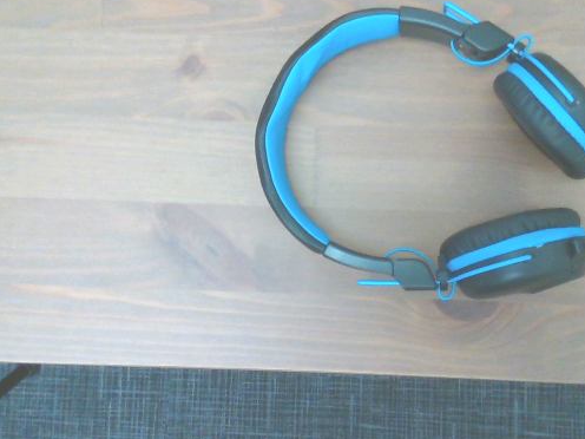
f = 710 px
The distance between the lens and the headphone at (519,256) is 31.4 centimetres.
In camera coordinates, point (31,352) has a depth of 38.4 centimetres.
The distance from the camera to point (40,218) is 38.9 centimetres.
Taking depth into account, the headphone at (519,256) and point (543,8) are 15.7 centimetres apart.
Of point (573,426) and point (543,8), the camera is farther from point (573,426).
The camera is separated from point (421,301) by 37.9 centimetres.
